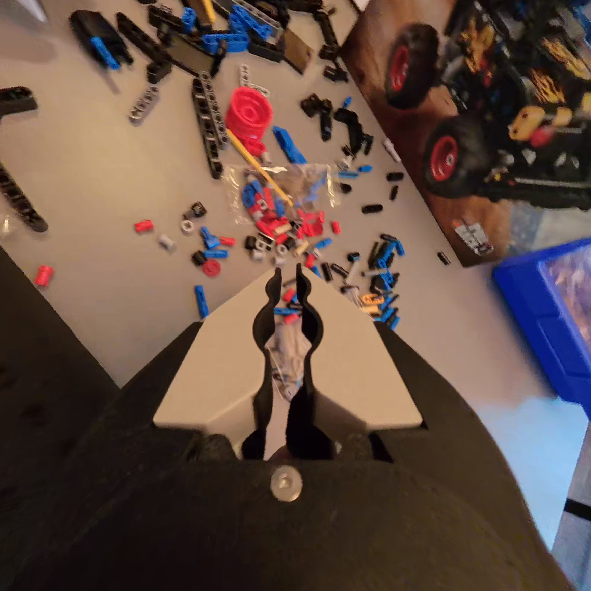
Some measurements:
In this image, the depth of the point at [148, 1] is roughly 19 cm.
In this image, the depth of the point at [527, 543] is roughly 5 cm.
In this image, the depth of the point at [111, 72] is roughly 17 cm.
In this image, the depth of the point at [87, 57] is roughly 17 cm.
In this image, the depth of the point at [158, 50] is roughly 18 cm.
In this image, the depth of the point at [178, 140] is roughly 19 cm.
